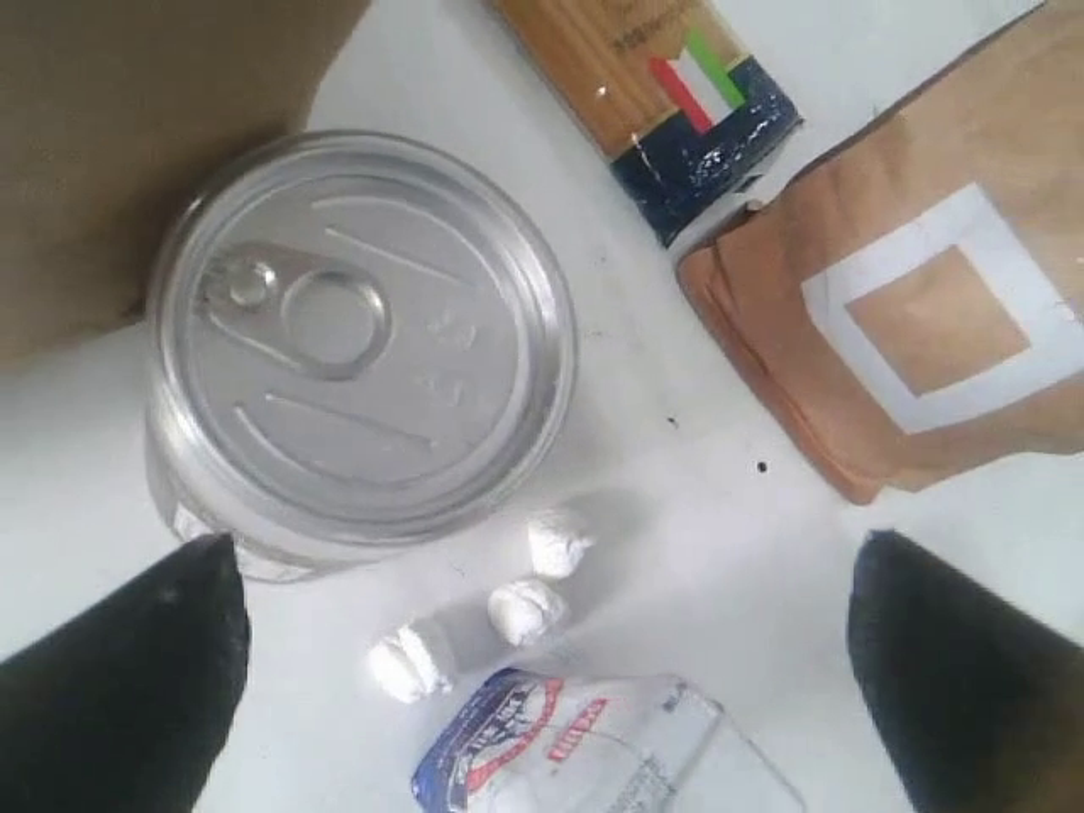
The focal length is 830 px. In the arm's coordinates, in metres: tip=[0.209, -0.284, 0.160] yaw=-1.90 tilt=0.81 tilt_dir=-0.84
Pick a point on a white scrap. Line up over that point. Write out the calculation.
White scrap: at (529, 610)
Spot straight below the gripper: (317, 625)
Offset right in the image ~ 0.060 m
Offset up in the image ~ 0.005 m
Image right, in the arm's axes = (cos(yaw), sin(yaw)) = (cos(-1.90), sin(-1.90)) = (-0.323, -0.946)
Image up, in the arm's axes = (-sin(yaw), cos(yaw)) = (0.946, -0.323)
Move = offset right * image right + offset up * image up = 0.060 * (-0.323, -0.946) + 0.005 * (0.946, -0.323) = (-0.015, -0.058) m
Target = tip + move = (0.209, -0.284) + (-0.015, -0.058) = (0.194, -0.342) m
Distance to move = sqrt((-0.015)**2 + (-0.058)**2) = 0.060 m
Lined up to begin with (within 0.02 m)? 0.060 >= 0.02, so no
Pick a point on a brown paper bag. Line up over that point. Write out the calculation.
Brown paper bag: at (898, 305)
Spot straight below the gripper: (317, 625)
Offset right in the image ~ 0.153 m
Offset up in the image ~ 0.096 m
Image right, in the arm's axes = (cos(yaw), sin(yaw)) = (cos(-1.90), sin(-1.90)) = (-0.323, -0.946)
Image up, in the arm's axes = (-sin(yaw), cos(yaw)) = (0.946, -0.323)
Move = offset right * image right + offset up * image up = 0.153 * (-0.323, -0.946) + 0.096 * (0.946, -0.323) = (0.041, -0.176) m
Target = tip + move = (0.209, -0.284) + (0.041, -0.176) = (0.250, -0.460) m
Distance to move = sqrt(0.041**2 + (-0.176)**2) = 0.181 m
Lined up to begin with (within 0.02 m)? 0.181 >= 0.02, so no
